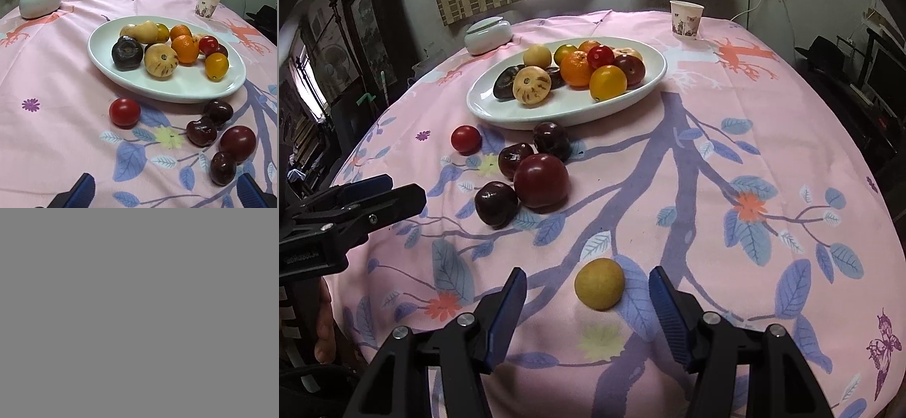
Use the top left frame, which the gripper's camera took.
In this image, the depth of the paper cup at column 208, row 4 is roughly 45.5 centimeters.
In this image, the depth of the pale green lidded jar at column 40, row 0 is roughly 33.4 centimeters.
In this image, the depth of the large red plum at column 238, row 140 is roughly 17.7 centimeters.
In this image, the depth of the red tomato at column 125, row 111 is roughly 18.1 centimeters.
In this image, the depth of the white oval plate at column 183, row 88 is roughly 24.9 centimeters.
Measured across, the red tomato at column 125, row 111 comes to 3.3 centimeters.
